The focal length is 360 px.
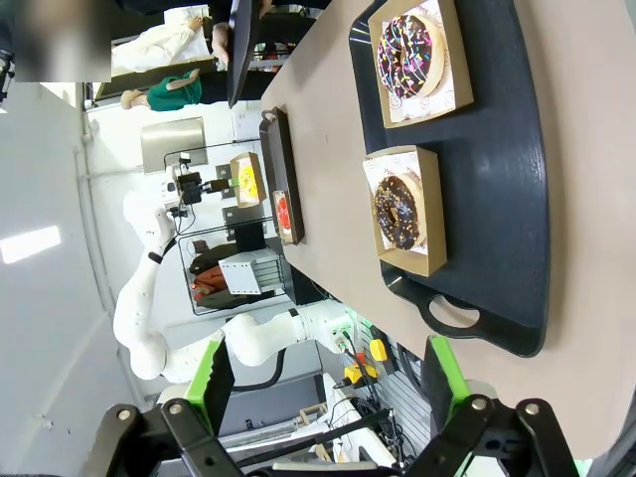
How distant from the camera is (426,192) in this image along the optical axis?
375mm

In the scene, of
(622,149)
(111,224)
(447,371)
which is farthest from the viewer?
(111,224)

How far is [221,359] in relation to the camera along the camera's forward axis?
0.123 metres

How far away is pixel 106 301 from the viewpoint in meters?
3.628

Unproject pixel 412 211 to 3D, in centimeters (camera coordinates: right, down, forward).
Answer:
(10.7, -4.0, 40.0)

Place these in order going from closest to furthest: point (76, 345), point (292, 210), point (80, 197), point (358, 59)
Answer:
1. point (358, 59)
2. point (292, 210)
3. point (76, 345)
4. point (80, 197)

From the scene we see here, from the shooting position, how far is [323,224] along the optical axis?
81.3cm

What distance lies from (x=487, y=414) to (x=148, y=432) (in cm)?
9.5

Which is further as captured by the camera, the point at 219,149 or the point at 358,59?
the point at 219,149

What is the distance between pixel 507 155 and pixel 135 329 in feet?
3.312

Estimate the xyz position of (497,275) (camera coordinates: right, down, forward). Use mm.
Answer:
(177, 30, 328)

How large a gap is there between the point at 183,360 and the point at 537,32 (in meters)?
1.123

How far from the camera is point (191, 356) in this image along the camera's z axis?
1023 mm

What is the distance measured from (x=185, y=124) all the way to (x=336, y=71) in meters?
3.853

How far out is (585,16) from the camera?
0.167 meters

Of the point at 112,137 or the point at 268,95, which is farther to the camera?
the point at 112,137

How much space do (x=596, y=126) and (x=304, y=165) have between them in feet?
2.350

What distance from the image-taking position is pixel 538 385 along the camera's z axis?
292 mm

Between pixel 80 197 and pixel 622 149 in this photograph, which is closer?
pixel 622 149

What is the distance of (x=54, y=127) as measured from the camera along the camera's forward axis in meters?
2.725

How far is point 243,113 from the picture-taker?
409.7cm

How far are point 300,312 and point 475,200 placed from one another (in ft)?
2.880

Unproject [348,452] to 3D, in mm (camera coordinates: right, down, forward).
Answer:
(119, 833, 1289)
